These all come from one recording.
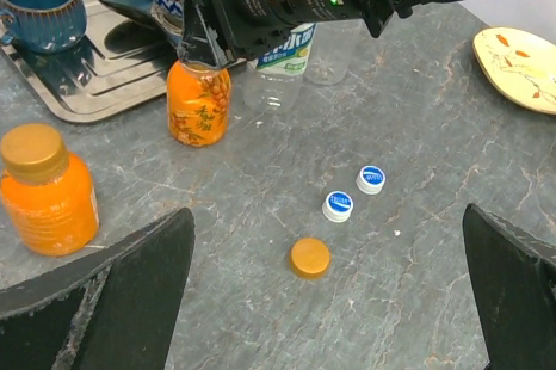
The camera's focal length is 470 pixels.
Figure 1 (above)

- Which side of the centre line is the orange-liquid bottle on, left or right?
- Left.
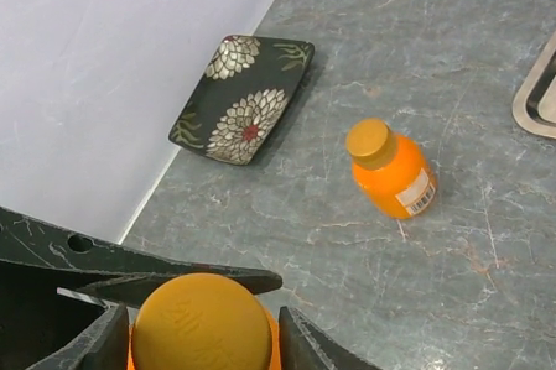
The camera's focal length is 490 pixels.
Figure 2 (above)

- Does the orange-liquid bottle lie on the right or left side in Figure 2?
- Right.
